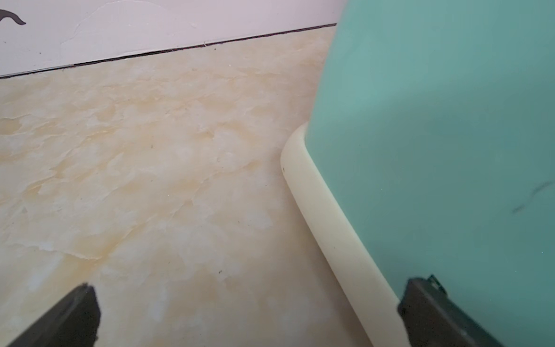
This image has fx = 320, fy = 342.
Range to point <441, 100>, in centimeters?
11.5 cm or so.
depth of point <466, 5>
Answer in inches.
Roughly 4.0 in.
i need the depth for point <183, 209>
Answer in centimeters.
24.9 cm or so.
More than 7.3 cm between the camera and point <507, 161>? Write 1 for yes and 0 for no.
1
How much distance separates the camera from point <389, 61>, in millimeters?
Maybe 132 mm.
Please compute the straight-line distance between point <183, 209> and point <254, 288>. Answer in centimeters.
Best guess: 8.1 cm.
